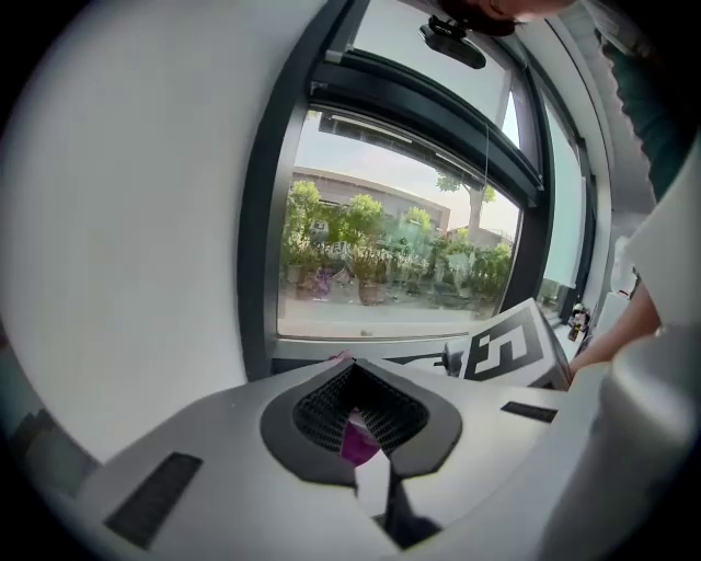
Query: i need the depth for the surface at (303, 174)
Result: 32.1 centimeters
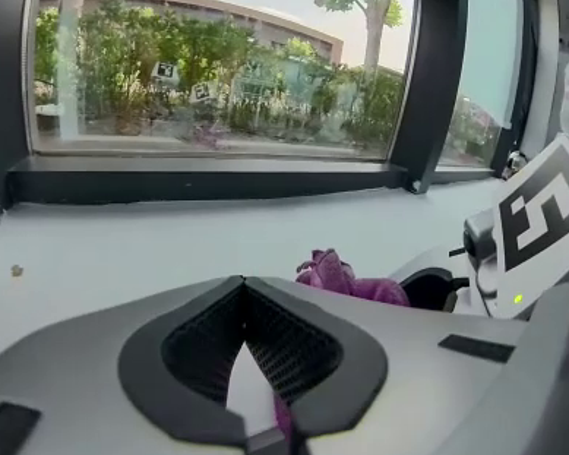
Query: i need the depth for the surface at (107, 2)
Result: 14.5 centimeters
